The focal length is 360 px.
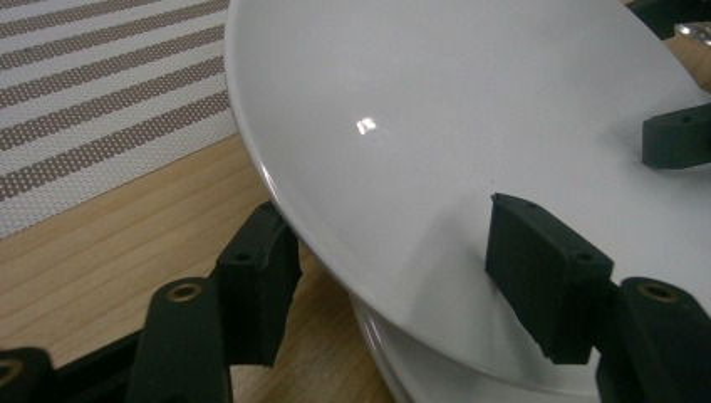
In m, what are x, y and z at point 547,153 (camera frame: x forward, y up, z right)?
(0.142, 0.018, 0.076)

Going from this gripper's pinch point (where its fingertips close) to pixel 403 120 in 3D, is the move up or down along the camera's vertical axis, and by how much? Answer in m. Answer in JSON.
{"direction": "up", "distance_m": 0.032}

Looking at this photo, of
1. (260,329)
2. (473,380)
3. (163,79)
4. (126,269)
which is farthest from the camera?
(163,79)

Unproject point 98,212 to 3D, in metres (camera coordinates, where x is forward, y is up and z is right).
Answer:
(0.125, -0.004, -0.089)

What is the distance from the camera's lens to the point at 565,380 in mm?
78

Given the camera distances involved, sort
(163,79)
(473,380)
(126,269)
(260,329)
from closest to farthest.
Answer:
(260,329) < (473,380) < (126,269) < (163,79)

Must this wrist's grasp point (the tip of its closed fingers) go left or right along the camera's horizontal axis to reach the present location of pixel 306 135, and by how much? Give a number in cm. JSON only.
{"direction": "left", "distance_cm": 2.3}

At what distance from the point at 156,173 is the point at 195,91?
4.6cm

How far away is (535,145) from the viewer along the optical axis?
143mm

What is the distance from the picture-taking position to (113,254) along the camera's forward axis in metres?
0.118

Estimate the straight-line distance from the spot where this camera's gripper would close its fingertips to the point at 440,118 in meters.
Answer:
0.042

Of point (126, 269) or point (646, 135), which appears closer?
point (126, 269)

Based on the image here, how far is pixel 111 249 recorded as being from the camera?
0.389 feet

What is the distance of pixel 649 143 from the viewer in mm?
136

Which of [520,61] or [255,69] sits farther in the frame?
[520,61]

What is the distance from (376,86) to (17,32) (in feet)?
0.572

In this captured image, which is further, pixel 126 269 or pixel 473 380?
pixel 126 269

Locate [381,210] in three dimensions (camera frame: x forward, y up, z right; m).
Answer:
(0.093, -0.003, 0.007)

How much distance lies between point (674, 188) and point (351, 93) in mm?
138

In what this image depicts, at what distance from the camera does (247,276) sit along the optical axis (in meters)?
0.066

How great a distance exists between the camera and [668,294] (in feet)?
0.203

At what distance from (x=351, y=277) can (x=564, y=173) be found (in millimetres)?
106

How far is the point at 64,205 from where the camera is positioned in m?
0.124

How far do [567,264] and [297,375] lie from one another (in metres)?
0.079

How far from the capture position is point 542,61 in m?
0.168

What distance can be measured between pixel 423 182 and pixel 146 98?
12.7cm

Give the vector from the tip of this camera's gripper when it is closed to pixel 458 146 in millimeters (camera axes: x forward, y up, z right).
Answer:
(10, 25, 24)
